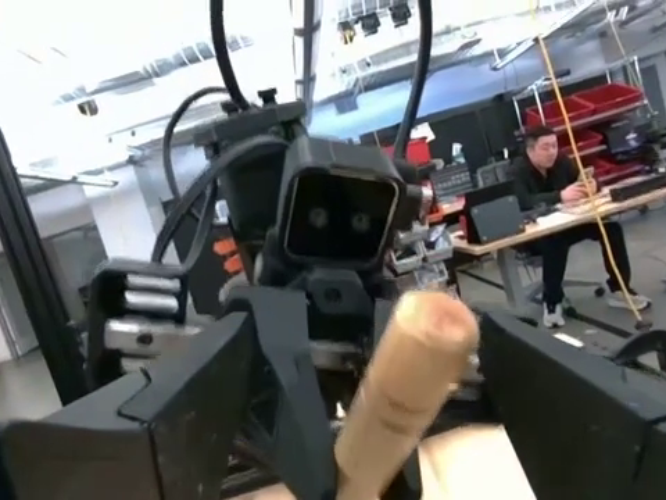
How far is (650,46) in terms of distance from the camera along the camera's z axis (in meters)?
4.578

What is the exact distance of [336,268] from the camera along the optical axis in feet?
0.688

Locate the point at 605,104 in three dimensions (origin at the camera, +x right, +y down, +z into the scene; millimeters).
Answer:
(2658, -1415, 4429)

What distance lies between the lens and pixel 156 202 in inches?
191.14

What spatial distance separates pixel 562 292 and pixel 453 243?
111.8cm

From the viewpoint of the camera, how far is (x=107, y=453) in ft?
0.158

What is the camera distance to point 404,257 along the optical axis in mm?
2282

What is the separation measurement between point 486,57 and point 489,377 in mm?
5511

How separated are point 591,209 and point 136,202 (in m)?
4.293

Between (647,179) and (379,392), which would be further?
(647,179)

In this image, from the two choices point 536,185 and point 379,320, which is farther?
point 536,185

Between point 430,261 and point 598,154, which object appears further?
point 598,154

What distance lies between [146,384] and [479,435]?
0.610m

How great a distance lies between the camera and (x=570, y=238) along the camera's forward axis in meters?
2.876

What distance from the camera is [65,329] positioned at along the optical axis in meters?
0.579

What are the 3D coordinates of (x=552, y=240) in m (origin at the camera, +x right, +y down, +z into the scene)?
(1.412, -0.057, 2.915)

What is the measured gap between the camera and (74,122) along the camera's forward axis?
4.327 meters
